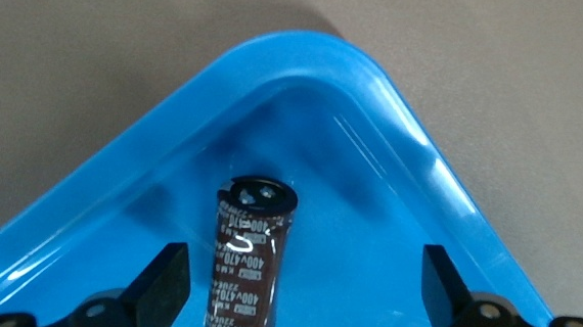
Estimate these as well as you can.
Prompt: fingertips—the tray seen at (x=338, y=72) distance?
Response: 0.089 meters

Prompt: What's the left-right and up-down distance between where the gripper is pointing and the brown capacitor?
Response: left by 0.018 meters / up by 0.013 meters

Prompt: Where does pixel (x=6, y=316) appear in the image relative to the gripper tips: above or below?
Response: below

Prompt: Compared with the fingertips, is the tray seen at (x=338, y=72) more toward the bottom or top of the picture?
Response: top

